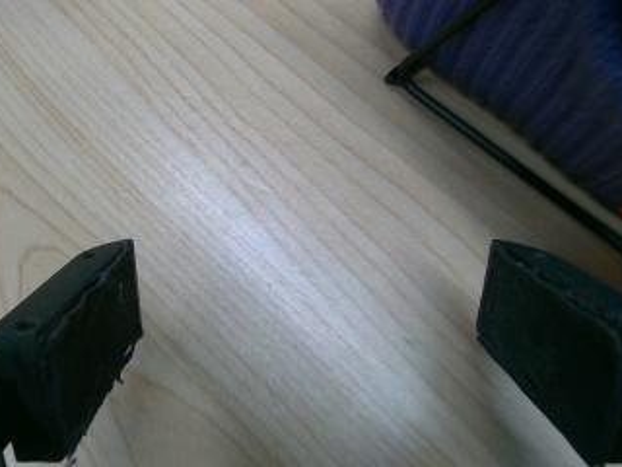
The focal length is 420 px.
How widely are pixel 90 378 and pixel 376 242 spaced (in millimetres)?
80

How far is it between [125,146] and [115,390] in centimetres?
7.4

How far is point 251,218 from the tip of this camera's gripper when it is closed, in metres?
0.022

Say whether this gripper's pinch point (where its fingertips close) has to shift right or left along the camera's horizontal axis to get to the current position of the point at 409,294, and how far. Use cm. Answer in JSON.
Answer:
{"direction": "right", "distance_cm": 2.7}

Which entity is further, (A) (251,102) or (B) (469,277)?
(A) (251,102)

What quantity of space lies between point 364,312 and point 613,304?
0.056 metres

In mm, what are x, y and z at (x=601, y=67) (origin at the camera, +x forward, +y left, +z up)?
(87, -56, 32)

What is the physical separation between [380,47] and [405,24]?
0.016 meters

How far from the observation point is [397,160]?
13.2cm

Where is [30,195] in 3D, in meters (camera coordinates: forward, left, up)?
(0.122, 0.087, 0.012)

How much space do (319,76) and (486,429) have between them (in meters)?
0.115

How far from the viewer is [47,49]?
148 millimetres

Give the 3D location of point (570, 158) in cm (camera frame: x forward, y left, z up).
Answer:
(11.7, -6.8, 2.0)

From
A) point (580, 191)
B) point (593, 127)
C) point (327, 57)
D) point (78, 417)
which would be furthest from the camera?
point (327, 57)

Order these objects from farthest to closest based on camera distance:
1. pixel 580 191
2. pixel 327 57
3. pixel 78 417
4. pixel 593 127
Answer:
pixel 327 57
pixel 580 191
pixel 593 127
pixel 78 417

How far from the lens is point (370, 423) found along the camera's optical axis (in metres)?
0.101

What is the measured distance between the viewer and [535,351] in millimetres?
77

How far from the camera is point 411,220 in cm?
12.4

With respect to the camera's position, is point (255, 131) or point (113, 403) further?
point (255, 131)

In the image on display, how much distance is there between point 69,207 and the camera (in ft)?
0.398

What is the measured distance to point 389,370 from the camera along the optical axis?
0.106 meters

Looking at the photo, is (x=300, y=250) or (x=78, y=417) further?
(x=300, y=250)

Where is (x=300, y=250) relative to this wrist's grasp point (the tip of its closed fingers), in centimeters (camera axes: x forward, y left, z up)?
(0.6, 0.2, 0.2)

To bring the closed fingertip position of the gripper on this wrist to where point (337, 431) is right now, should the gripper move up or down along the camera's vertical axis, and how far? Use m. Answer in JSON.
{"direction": "down", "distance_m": 0.040}

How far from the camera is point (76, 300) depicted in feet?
0.213

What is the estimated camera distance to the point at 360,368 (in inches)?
4.19
